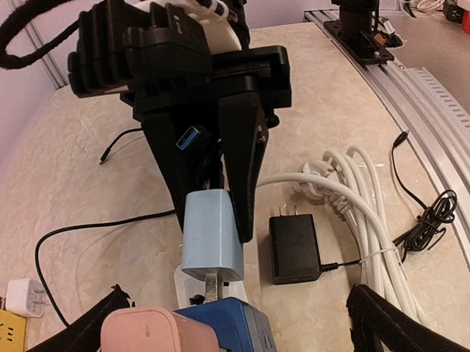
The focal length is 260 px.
Q: In a copy of this image mirrored left-to-right, is the white charger at (25, 302) to the right or left of the pink charger at (133, 329)?
A: Right.
Q: If this image were displayed mirrored, would the pink charger at (133, 329) show up on the right or left half?
A: Right.
Q: Suppose two copies of the white charger at (25, 302) slid sideways at the same speed in opposite directions. Which way, right or left, is the one that exits the photo last going?
A: Right.
Q: Of the pink charger at (133, 329) and the white charger at (25, 302), is the white charger at (25, 302) the one that isn't nearer the camera?
A: Yes.
Q: With only the camera's flash as light, would the pink charger at (133, 329) receive less flash light than the white charger at (25, 302)?
A: No.
